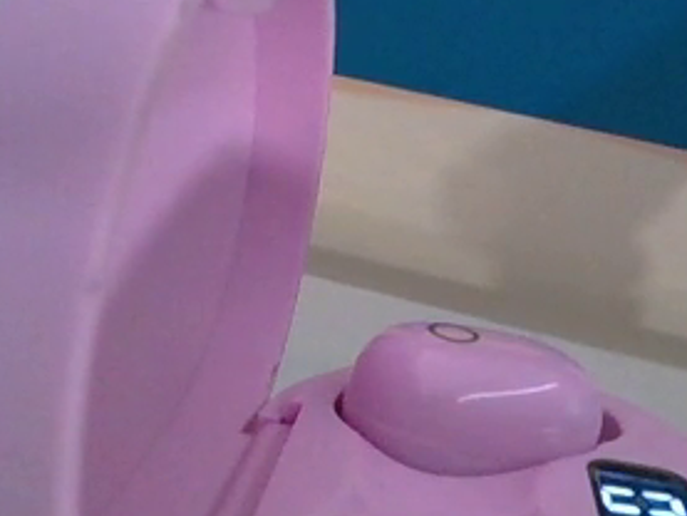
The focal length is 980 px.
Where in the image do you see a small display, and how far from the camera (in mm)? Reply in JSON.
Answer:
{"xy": [655, 509], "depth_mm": 69}

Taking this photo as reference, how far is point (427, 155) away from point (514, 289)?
0.402ft

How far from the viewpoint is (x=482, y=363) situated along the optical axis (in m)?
0.08

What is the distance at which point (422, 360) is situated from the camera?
0.259ft

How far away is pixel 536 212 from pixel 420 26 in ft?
0.53

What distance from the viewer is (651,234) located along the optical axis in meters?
0.68

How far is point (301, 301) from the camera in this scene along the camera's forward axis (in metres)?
0.68

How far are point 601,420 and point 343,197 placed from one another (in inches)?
27.11

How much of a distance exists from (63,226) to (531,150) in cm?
66.5

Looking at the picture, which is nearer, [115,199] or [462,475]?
[115,199]

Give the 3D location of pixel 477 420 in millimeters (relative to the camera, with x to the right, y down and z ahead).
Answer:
(11, 13, 76)

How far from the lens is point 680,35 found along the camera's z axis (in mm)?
621

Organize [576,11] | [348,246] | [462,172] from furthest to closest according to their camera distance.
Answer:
[348,246] > [462,172] > [576,11]

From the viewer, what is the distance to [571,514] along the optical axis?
0.224ft

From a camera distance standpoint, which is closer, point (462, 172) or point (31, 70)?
point (31, 70)

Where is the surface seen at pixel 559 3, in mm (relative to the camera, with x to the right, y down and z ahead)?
(147, -174, 645)

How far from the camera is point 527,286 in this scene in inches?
29.00

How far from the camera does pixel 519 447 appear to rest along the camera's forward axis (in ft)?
0.25
